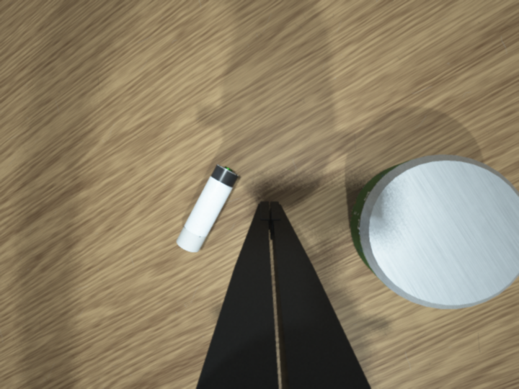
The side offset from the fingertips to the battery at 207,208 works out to 4.4 cm left.
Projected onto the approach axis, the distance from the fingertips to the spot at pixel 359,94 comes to 4.5 cm.
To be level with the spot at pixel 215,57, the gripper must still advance 8.1 cm.
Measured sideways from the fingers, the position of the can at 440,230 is 9.0 cm right.
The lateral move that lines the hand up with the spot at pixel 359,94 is 6.4 cm right.
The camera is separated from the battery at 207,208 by 16.8 cm.
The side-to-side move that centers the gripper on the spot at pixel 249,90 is 1.4 cm left.
